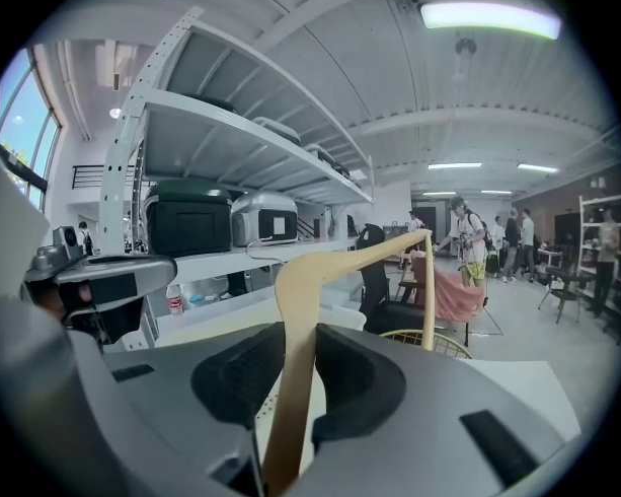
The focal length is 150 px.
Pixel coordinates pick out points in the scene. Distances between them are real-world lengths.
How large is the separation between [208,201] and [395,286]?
317.9cm

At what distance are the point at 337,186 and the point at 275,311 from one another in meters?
0.94

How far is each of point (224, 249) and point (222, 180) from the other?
59.2 cm

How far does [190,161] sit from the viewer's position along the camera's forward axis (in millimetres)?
522

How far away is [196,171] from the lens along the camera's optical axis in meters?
0.64

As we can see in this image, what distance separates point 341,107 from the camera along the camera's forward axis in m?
1.70

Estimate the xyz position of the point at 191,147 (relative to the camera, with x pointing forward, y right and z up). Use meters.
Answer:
(0.425, -0.446, 0.386)

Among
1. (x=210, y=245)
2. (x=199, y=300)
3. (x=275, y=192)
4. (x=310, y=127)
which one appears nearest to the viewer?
(x=210, y=245)

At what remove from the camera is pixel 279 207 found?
691 millimetres

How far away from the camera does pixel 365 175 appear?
3857 mm

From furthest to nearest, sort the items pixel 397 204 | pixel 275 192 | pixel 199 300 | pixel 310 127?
pixel 397 204 > pixel 199 300 > pixel 310 127 > pixel 275 192

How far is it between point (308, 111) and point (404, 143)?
2.88 meters

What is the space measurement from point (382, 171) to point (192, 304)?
4.99m

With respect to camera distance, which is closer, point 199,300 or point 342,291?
point 342,291

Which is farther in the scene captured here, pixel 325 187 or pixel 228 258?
pixel 325 187

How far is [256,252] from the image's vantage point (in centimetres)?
44.0

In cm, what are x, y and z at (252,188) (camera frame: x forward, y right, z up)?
(105.2, -42.8, 45.1)

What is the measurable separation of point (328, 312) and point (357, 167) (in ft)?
5.81

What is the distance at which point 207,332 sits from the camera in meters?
0.26

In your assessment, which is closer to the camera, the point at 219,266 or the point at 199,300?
the point at 219,266

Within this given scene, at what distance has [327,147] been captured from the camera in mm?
1221

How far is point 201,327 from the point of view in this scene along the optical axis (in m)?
0.26

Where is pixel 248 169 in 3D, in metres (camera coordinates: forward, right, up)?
(0.740, -0.332, 0.428)
